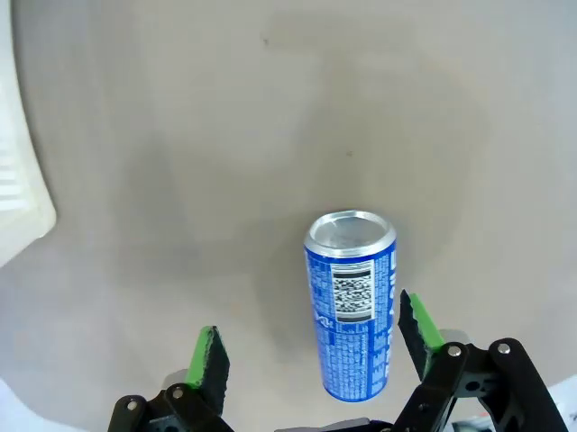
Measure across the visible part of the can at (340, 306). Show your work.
Physical span ≈ 4.8 cm
Opposite edges: (312, 306), (392, 306)
Span in the image = 392 - 312 = 80 px
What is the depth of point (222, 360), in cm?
11.9
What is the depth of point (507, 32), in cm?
14.6
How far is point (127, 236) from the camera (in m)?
0.22
